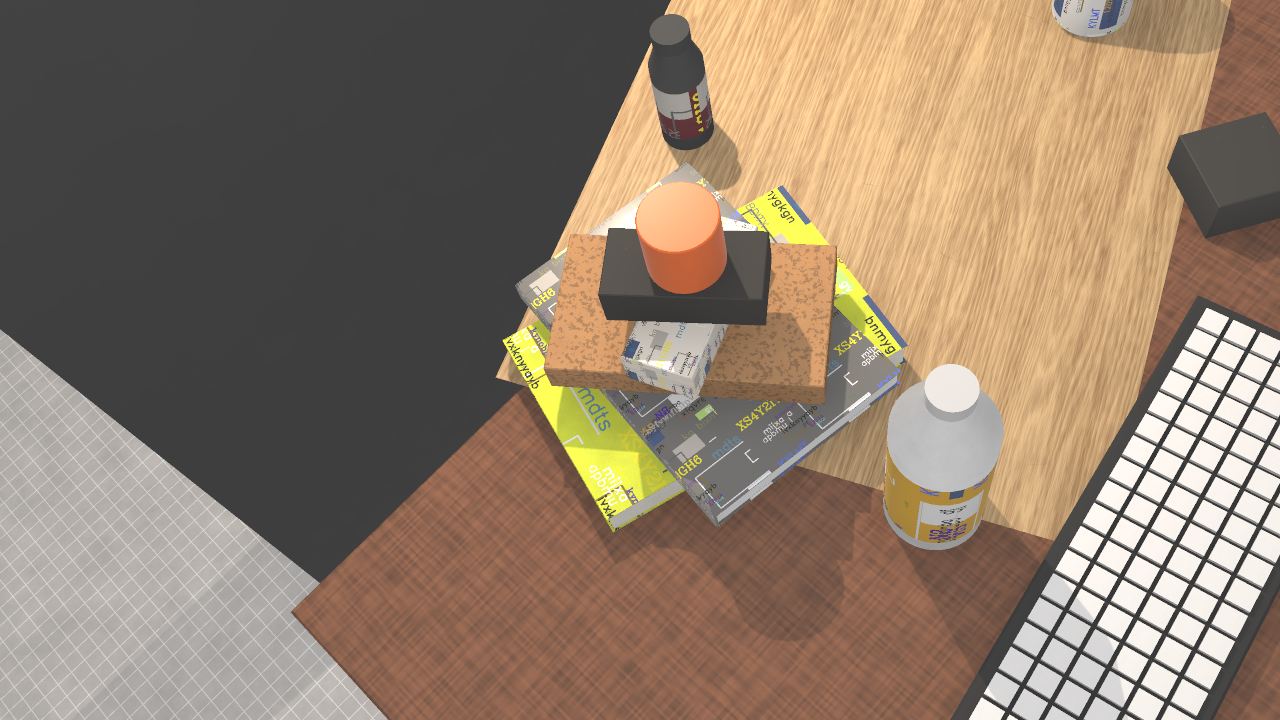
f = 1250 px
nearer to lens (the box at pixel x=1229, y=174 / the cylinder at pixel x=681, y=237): the cylinder
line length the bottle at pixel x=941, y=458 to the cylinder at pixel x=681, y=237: 20 cm
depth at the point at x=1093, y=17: 99 cm
